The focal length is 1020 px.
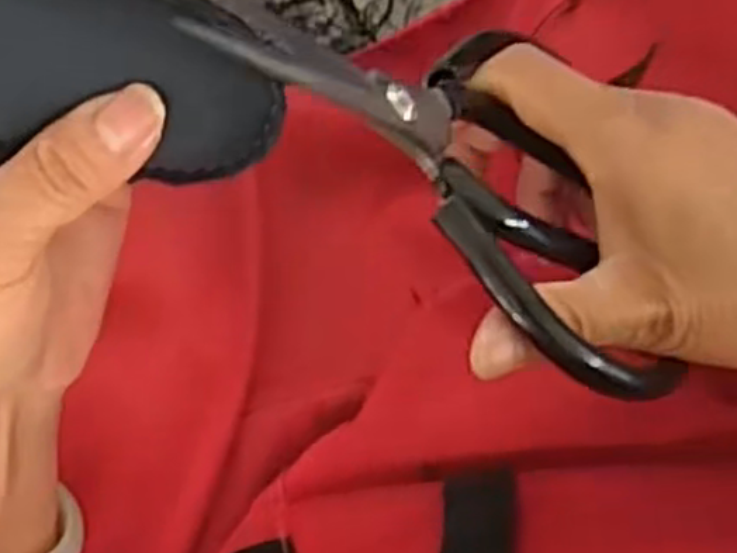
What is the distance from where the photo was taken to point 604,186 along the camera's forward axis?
0.29m

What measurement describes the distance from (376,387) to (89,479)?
0.12 m

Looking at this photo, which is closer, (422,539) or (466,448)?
(422,539)

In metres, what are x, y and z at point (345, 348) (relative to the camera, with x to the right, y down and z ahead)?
(-0.010, 0.031, 0.437)

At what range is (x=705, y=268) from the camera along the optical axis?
10.96 inches

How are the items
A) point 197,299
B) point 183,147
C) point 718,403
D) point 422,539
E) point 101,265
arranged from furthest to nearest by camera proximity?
1. point 197,299
2. point 718,403
3. point 422,539
4. point 101,265
5. point 183,147

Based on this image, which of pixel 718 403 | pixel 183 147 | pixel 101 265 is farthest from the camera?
pixel 718 403

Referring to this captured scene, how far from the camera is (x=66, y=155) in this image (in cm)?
25.3

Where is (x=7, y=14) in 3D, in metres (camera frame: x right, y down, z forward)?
(-0.089, -0.064, 0.248)

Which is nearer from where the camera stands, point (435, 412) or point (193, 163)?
point (193, 163)

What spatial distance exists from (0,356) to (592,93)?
18.0cm

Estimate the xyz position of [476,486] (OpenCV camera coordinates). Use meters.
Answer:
(0.036, 0.071, 0.345)

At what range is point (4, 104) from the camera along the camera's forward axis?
0.26m

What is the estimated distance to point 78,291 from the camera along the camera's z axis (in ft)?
0.98

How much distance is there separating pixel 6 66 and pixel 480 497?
199 millimetres

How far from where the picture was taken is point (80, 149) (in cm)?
25.3

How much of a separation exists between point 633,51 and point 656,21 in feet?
0.04

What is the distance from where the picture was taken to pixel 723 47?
14.83 inches

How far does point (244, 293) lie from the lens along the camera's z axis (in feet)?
1.46

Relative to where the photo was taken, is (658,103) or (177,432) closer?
(658,103)

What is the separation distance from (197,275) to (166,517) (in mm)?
108

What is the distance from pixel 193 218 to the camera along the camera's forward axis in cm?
46.0

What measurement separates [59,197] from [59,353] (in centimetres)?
6.3
